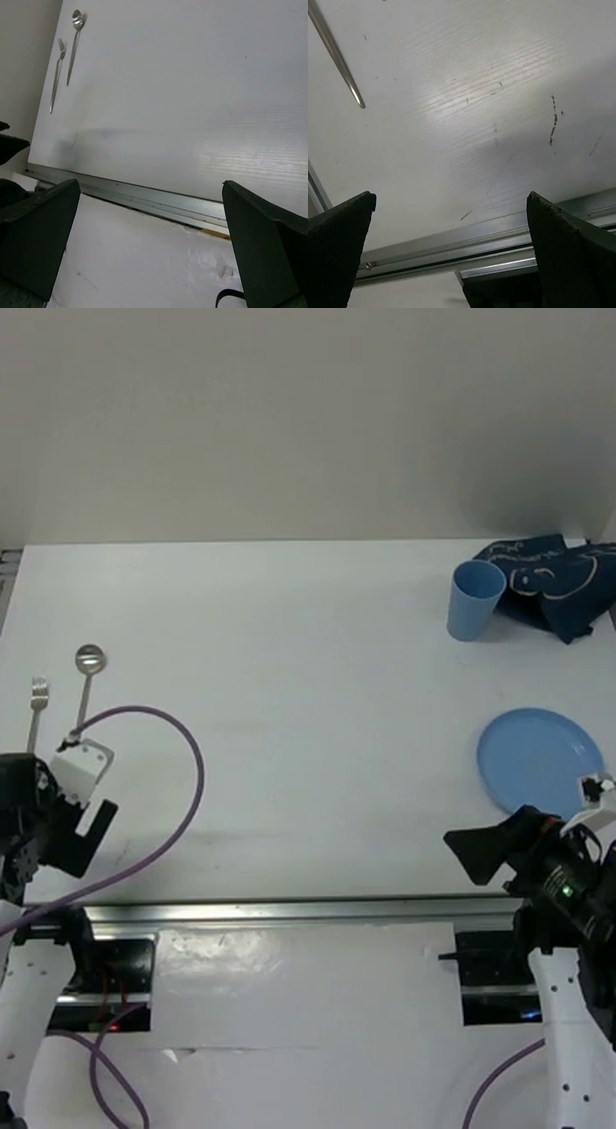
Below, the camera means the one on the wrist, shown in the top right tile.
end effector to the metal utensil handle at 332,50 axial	167 mm.
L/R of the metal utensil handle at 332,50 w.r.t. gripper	Left.
